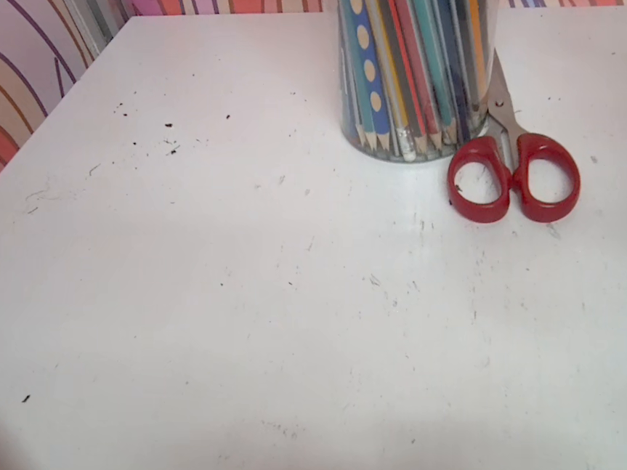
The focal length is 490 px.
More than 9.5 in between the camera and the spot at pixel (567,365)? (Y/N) N.
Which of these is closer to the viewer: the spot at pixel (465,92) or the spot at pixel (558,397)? Checking the spot at pixel (465,92) against the spot at pixel (558,397), the one with less depth is the spot at pixel (558,397).
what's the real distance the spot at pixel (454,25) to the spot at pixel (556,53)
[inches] The spot at pixel (454,25) and the spot at pixel (556,53) are 5.3 in apart.
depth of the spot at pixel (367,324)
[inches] The distance between the lens and the spot at pixel (367,324) is 7.8 in.
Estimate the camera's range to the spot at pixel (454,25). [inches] In this image, the depth of the spot at pixel (454,25) is roughly 8.7 in.
